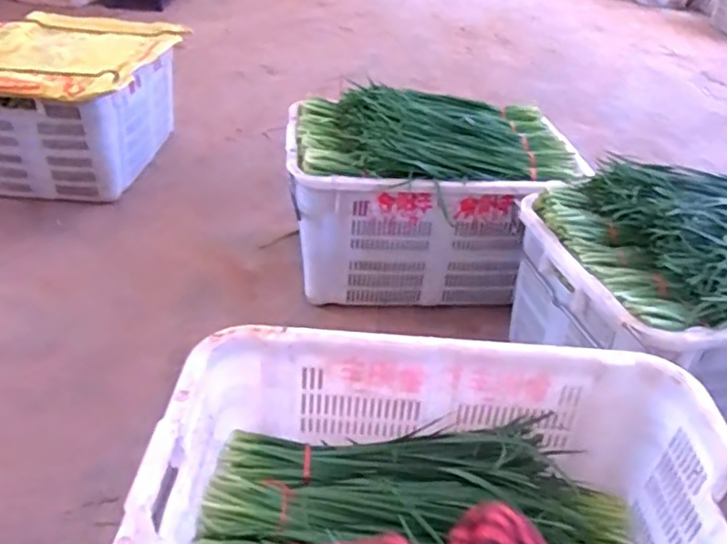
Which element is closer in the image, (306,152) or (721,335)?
(721,335)

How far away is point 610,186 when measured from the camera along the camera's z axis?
1259mm

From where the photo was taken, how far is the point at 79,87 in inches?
66.44

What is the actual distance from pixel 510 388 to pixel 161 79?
178.3cm

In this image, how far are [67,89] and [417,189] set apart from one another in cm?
100.9

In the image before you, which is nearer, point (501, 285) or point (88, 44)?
point (501, 285)

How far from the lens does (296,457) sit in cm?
91.8

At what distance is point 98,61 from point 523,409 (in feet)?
5.39

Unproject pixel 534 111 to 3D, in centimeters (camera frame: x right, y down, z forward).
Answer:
(47.8, -44.7, 171.7)

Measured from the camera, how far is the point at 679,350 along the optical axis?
97.3 cm

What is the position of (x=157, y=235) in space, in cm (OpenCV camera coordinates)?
(-57.2, -10.2, 176.1)

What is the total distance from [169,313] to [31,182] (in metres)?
0.82

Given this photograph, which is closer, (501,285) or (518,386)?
(518,386)

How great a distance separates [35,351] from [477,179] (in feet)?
3.36

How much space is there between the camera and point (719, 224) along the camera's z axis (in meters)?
1.16

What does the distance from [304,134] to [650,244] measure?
0.81m

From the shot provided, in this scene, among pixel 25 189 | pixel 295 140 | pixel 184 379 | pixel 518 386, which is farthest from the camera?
pixel 25 189

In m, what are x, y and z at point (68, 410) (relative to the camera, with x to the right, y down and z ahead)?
(-0.582, 0.273, 1.270)

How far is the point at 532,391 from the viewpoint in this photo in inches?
36.57

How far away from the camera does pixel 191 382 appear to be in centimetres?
79.5

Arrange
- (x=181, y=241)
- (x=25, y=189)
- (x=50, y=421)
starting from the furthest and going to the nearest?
(x=25, y=189) → (x=181, y=241) → (x=50, y=421)

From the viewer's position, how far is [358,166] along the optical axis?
1327 millimetres

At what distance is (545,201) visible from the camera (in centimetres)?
128.1
